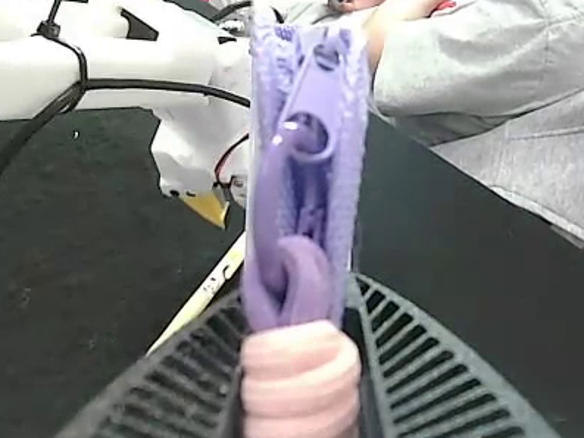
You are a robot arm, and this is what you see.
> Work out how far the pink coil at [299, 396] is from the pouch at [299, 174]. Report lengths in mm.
roughly 35 millimetres
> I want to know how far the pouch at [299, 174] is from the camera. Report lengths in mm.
roughly 110 millimetres
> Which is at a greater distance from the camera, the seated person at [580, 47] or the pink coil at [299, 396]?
the seated person
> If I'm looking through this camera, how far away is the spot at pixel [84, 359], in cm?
roughly 39.5 centimetres
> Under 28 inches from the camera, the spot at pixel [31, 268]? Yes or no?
yes
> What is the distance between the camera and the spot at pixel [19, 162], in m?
roughly 0.497 metres
